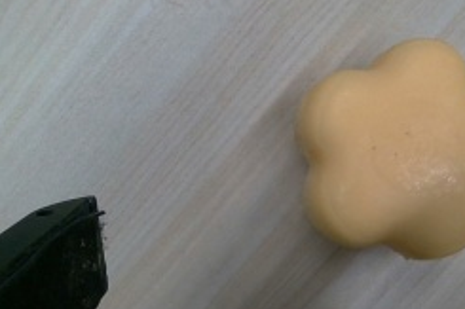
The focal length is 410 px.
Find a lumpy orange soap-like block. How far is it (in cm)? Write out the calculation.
Pixel: (410, 143)
Edges: (368, 71), (450, 252)
Size in the image = sqrt((450 - 368)^2 + (252 - 71)^2) = 199 px
Real size: about 5.6 cm
Depth = focal length * real size / size in the image = 410 * 5.6 / 199 = 11.5 cm
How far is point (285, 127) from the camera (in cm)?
14.4
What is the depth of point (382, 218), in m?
0.112
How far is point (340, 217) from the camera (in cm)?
11.3
